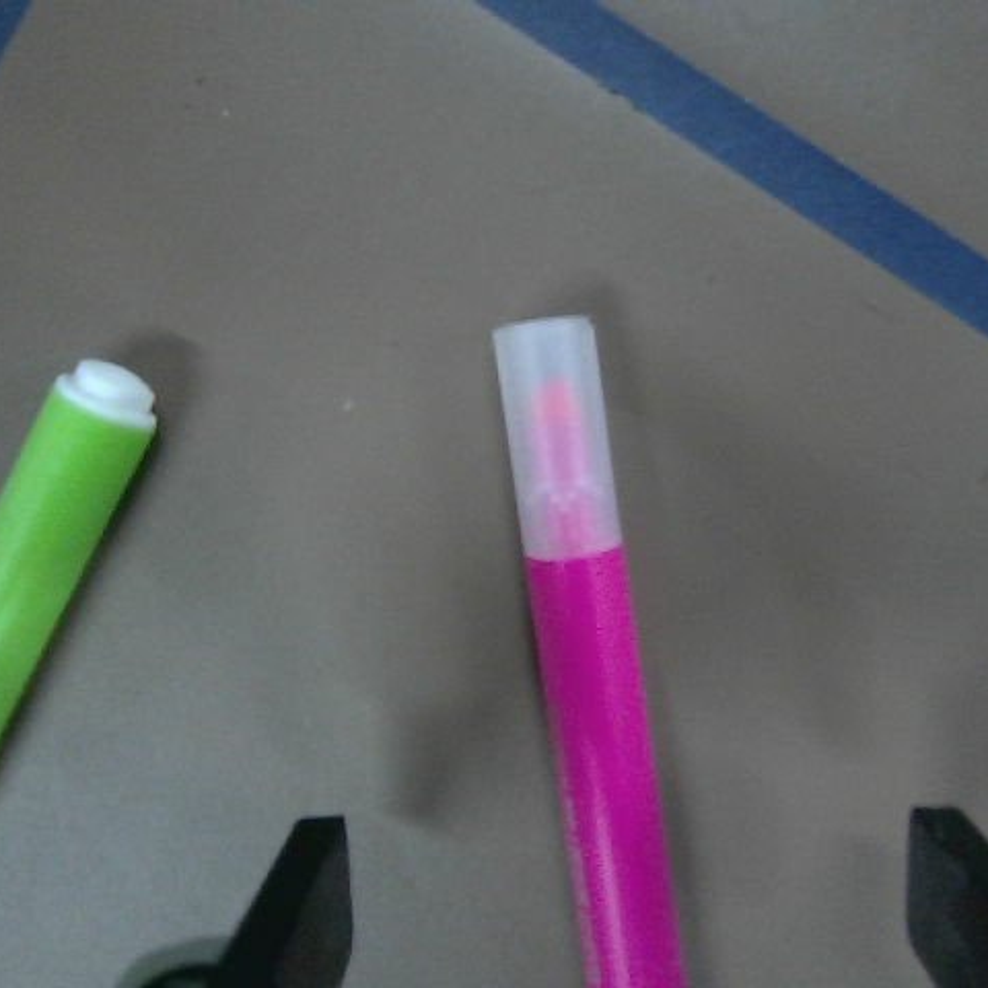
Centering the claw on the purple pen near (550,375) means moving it 1.2 centimeters left and 7.8 centimeters up.
